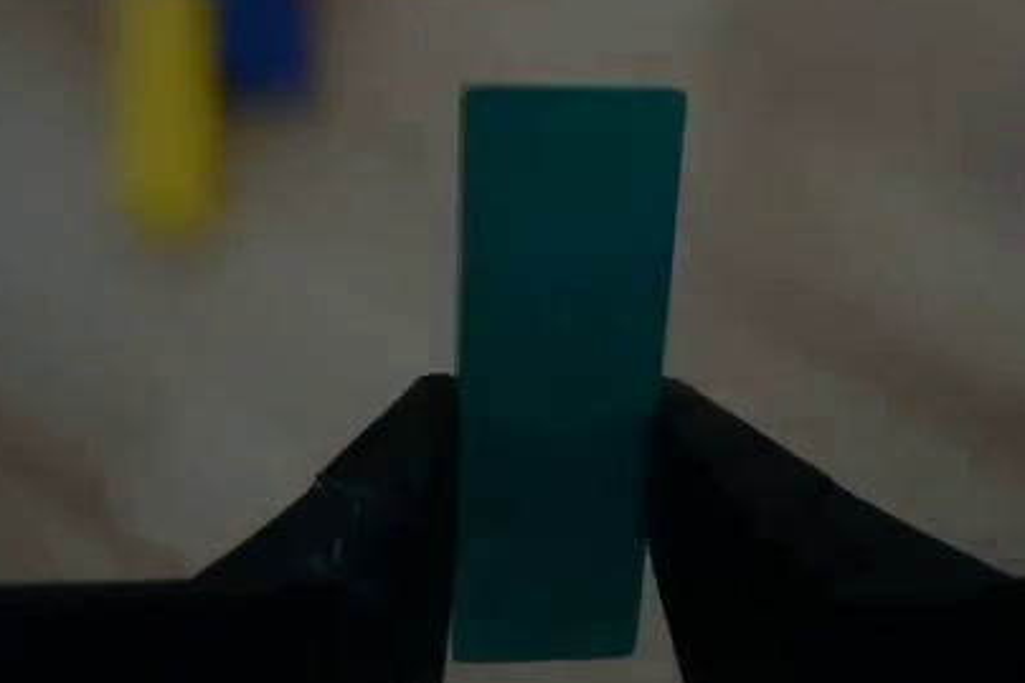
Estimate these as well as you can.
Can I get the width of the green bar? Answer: 0.9 inches
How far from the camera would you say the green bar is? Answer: 3.4 inches
